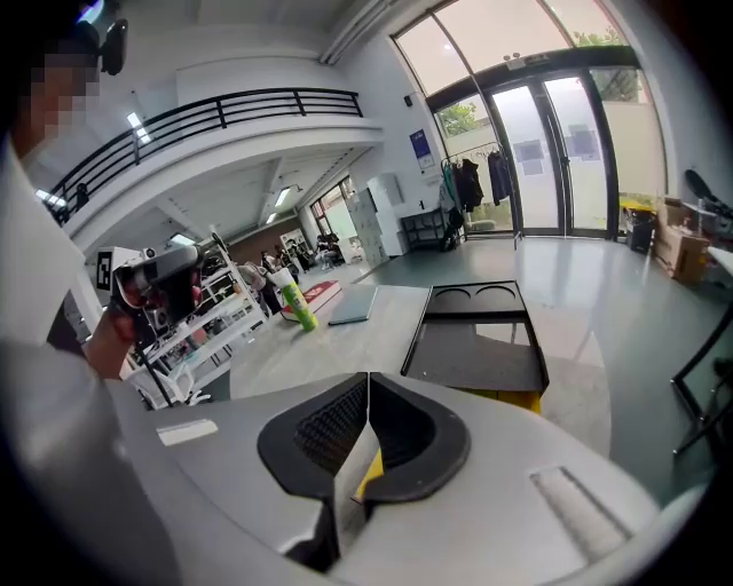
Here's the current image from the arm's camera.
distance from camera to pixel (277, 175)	2.66 meters.
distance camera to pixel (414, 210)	3.20 meters.
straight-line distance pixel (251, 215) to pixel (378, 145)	4.06 meters.
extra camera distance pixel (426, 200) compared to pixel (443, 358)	2.66 meters.
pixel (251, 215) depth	4.38 meters.
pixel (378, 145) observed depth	2.87 meters.
